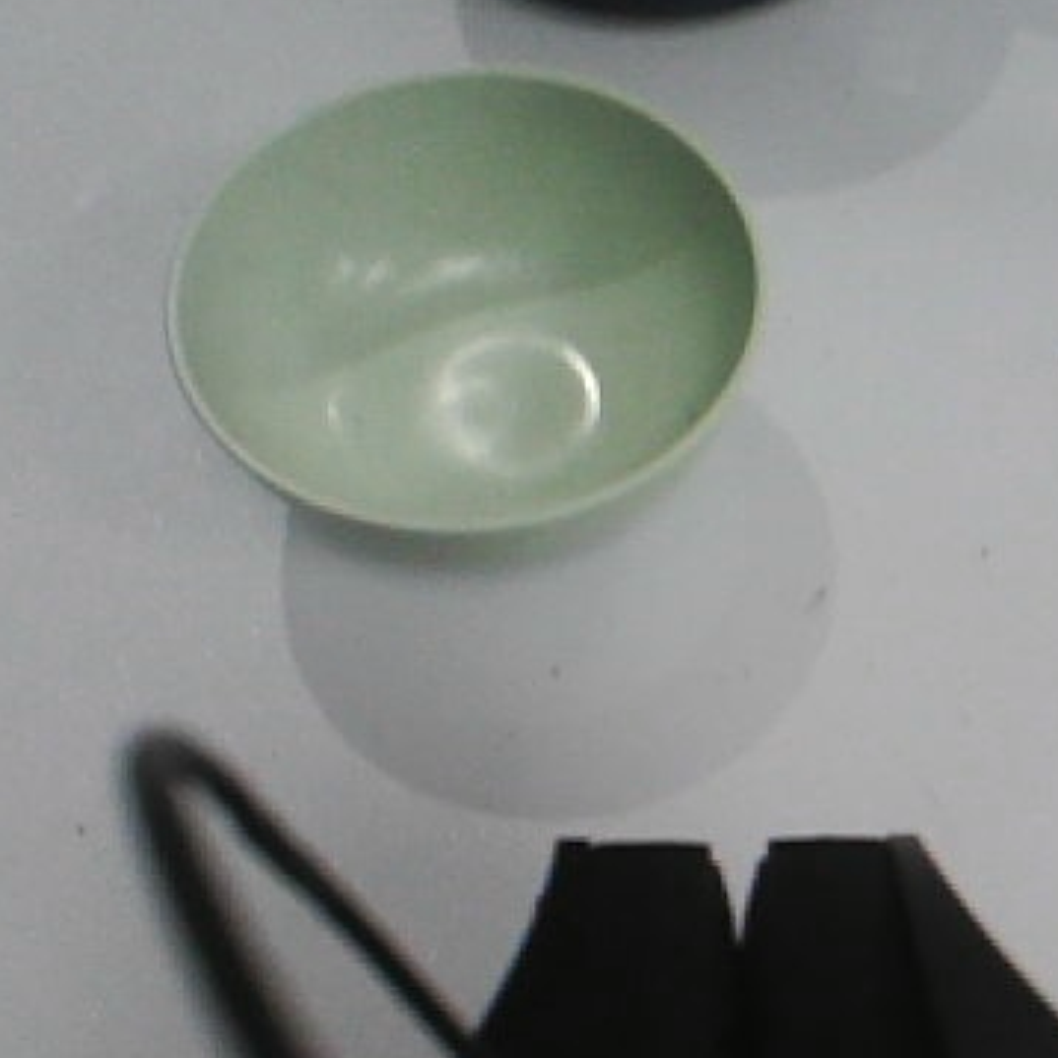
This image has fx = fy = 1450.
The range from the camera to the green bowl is 0.401 m.
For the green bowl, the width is 0.134 m.
